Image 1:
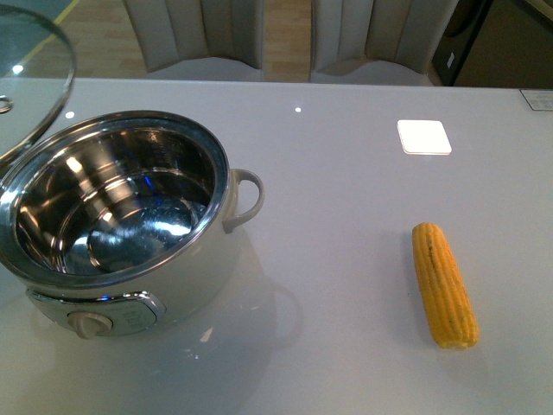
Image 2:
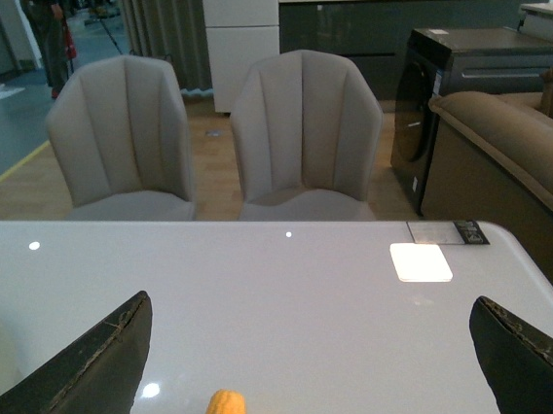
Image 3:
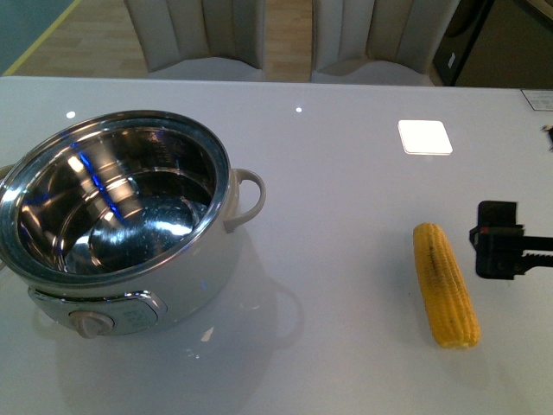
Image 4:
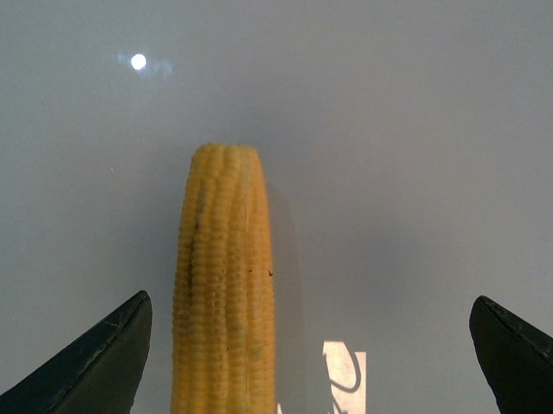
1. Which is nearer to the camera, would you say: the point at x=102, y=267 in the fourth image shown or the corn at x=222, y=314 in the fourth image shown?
the corn at x=222, y=314 in the fourth image shown
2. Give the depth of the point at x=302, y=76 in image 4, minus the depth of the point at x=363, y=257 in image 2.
-42.6 centimetres
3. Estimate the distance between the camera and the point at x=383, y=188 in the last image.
about 23.4 centimetres
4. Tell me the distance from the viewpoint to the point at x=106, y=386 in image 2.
about 7.6 centimetres
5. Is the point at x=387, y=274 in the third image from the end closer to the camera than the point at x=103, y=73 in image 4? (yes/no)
no
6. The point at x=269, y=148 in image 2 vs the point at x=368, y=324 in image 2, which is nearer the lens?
the point at x=368, y=324 in image 2
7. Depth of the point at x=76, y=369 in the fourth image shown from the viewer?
about 7.1 centimetres
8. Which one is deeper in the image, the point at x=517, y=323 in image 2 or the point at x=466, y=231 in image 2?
the point at x=466, y=231 in image 2
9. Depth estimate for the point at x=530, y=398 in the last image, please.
about 7.9 centimetres
